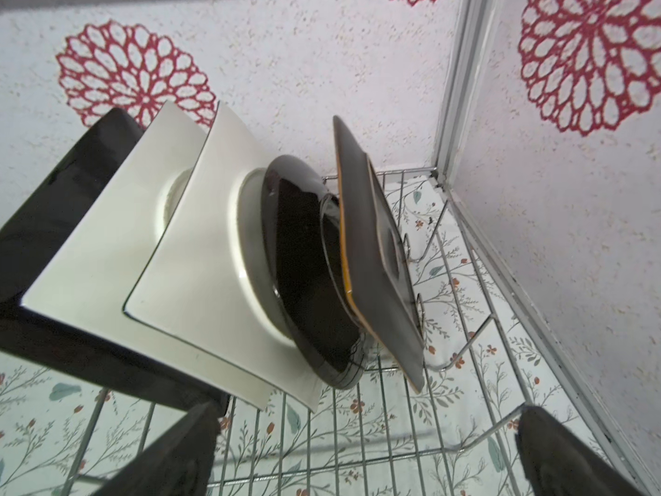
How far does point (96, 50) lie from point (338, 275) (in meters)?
0.393

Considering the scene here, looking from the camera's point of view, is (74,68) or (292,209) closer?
(292,209)

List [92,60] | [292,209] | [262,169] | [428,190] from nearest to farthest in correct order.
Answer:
[292,209], [262,169], [92,60], [428,190]

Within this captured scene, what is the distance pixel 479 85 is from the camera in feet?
1.540

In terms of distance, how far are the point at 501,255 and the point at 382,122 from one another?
298mm

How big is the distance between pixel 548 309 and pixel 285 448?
38.8 centimetres

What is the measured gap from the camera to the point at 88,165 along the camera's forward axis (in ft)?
0.877

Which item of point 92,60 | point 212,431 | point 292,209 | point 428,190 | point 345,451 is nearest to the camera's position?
point 212,431

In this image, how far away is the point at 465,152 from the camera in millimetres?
552

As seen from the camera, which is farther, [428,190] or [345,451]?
[428,190]

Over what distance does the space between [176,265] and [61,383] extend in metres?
0.315

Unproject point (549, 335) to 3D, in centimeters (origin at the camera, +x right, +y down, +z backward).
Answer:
(31.6, 11.8, -41.4)

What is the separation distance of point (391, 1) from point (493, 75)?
177 mm

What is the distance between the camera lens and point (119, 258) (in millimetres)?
221

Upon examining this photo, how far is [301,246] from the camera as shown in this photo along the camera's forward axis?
0.242m

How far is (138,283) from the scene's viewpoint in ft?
0.598

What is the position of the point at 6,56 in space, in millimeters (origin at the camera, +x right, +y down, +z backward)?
(-354, -199, -397)

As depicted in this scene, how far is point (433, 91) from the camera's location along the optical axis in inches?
20.28

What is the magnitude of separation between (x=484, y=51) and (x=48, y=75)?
56.4cm

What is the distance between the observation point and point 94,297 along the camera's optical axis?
0.206 meters

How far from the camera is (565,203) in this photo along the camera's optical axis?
1.170 ft

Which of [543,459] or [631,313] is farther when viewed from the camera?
[631,313]

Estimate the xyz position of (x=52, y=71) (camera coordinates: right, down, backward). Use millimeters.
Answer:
(-322, -194, -413)
